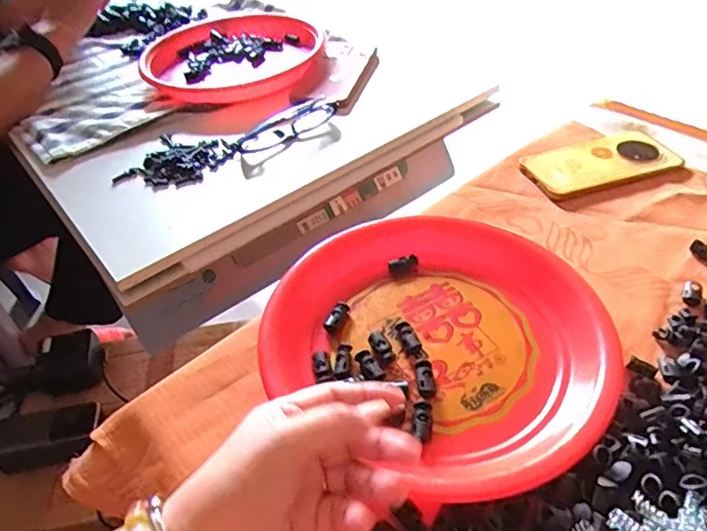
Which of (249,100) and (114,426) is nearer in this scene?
(114,426)

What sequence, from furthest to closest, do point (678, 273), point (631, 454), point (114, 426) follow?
1. point (678, 273)
2. point (114, 426)
3. point (631, 454)

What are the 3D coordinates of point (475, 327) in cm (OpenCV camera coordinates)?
(9.8, 5.0, 43.6)

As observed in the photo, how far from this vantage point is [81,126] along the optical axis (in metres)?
0.672

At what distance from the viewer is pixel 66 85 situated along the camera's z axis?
81.6 centimetres

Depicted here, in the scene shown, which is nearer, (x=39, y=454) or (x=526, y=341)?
(x=526, y=341)

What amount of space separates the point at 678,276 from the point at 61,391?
776mm

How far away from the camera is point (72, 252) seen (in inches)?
35.52

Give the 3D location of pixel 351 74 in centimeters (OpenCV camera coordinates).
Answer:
(-0.3, -25.3, 72.0)

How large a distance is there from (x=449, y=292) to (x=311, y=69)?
1.352 ft

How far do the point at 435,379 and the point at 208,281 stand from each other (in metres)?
0.331

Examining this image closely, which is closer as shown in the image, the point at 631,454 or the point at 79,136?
the point at 631,454

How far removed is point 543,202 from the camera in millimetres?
559

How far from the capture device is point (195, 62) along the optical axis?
79.0 centimetres

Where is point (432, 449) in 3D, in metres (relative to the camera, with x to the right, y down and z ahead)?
(0.053, 0.122, 0.362)

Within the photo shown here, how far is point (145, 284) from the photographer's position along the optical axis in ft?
1.622

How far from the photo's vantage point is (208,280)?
632 mm

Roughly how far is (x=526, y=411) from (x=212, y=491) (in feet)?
0.754

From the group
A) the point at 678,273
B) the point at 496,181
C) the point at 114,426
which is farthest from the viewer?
the point at 496,181

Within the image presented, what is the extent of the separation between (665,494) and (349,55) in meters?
0.645

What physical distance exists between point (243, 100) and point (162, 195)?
200 millimetres

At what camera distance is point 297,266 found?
472 mm

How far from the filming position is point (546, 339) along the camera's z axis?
1.387ft
